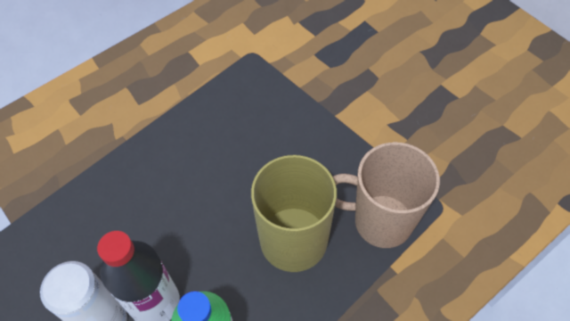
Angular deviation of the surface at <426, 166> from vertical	4 deg
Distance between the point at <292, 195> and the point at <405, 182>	6in
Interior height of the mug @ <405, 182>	5in
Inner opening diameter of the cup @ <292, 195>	3in
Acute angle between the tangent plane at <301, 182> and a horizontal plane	89 deg
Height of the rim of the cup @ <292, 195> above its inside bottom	5in
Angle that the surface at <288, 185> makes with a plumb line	1 deg
